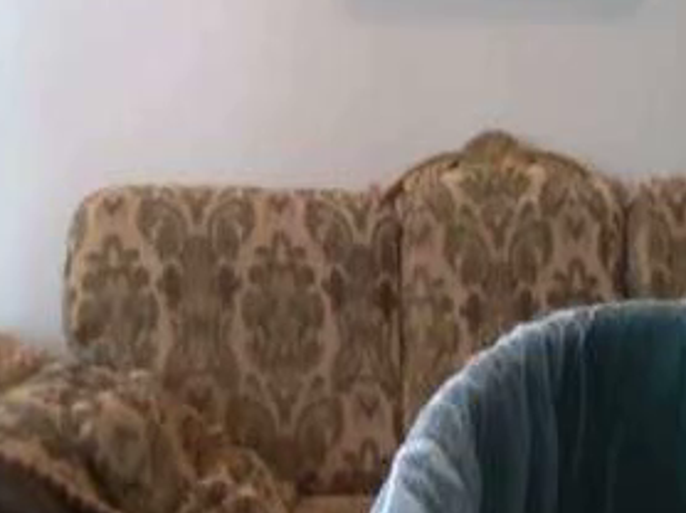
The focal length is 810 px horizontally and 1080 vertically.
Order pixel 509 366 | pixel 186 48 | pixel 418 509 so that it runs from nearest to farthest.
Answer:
pixel 418 509 < pixel 509 366 < pixel 186 48

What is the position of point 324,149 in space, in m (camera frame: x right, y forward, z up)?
(-0.051, 2.107, 0.204)

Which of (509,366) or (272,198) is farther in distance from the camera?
(272,198)

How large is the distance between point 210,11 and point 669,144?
1.224m

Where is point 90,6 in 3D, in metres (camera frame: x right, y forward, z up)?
(-0.639, 2.062, 0.468)

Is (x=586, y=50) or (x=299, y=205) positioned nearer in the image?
(x=299, y=205)

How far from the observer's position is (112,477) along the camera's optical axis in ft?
4.320

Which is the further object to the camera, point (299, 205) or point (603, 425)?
point (299, 205)

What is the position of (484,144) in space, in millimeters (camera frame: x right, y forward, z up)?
(349, 2031, 205)

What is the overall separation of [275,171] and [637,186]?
0.891 meters

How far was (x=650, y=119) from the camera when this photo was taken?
2157 millimetres

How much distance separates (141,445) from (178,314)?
0.428 m

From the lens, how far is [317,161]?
6.910 feet

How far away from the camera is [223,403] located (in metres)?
1.734

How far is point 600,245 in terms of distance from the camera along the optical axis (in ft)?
6.126

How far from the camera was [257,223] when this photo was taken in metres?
1.806

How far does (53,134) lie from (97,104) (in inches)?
5.00

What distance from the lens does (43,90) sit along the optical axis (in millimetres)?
2059

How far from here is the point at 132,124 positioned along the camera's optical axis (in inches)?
81.71

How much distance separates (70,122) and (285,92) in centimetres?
54.9

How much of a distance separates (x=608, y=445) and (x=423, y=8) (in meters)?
1.940

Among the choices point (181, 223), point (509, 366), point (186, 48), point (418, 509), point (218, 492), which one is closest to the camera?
point (418, 509)

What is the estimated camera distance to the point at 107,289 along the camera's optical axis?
1.759 metres
